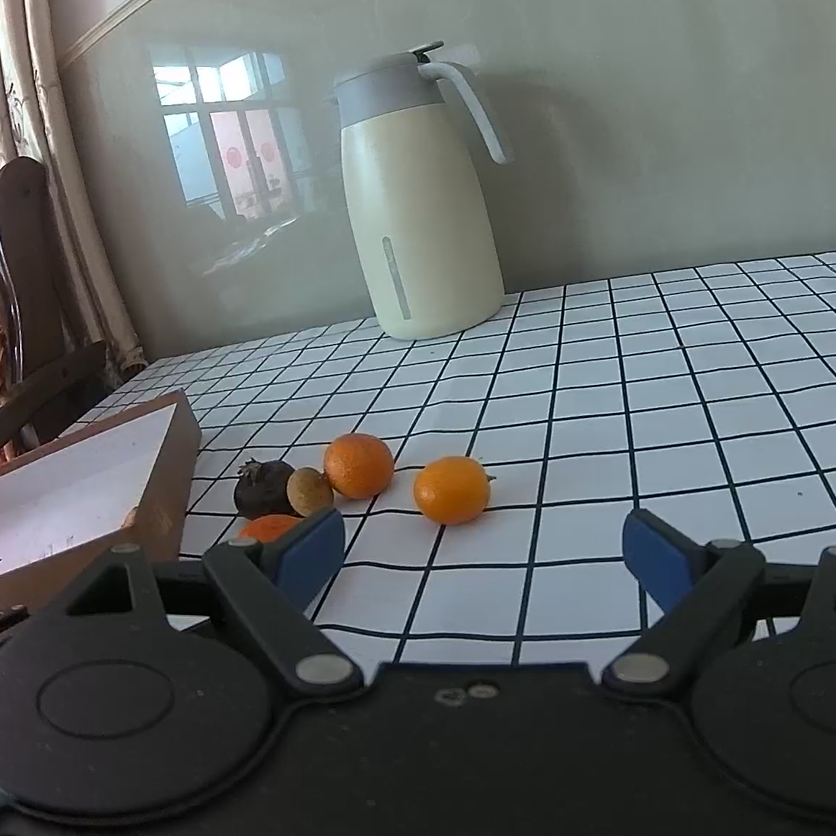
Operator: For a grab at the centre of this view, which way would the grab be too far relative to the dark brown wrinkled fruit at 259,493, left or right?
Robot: right
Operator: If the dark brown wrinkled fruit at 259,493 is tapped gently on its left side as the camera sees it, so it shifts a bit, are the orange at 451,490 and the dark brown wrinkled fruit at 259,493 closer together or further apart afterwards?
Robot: closer together
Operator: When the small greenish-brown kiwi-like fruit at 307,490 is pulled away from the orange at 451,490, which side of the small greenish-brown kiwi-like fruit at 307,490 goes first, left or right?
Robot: left
